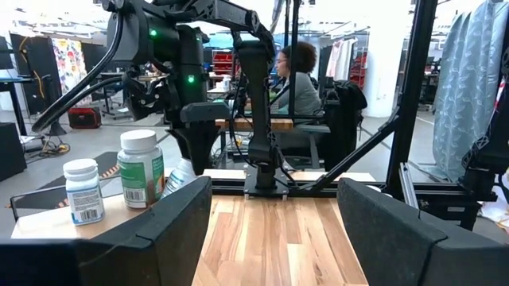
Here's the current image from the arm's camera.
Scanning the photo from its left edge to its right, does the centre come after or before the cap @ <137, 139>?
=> after
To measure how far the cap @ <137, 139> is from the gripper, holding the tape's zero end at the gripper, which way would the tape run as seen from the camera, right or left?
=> left
